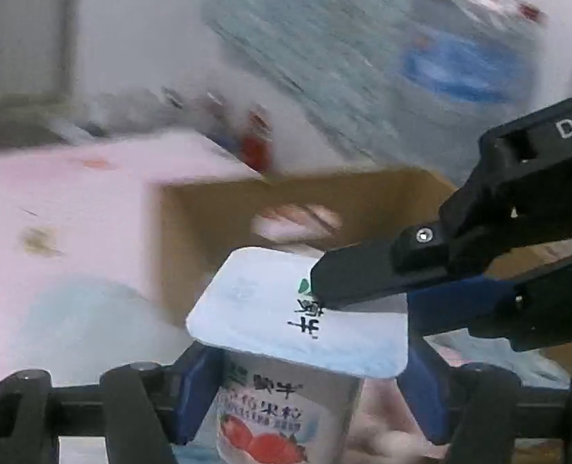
viewer distance to the spot at pixel (121, 302): 30.6 centimeters
distance the spot at pixel (123, 199) to the spot at pixel (259, 37): 135.6 centimeters
Distance (the spot at pixel (346, 81), the spot at pixel (449, 102)): 62.5 centimeters
closer: the spot at pixel (259, 37) or the spot at pixel (73, 304): the spot at pixel (73, 304)
more remote of the spot at pixel (123, 199) and the spot at pixel (373, 48): the spot at pixel (373, 48)
depth at the spot at pixel (346, 81): 145.4 centimeters
the spot at pixel (373, 48) ↔ the spot at pixel (121, 302) distance: 120.9 centimeters
measured depth of the spot at pixel (449, 102): 87.5 centimeters
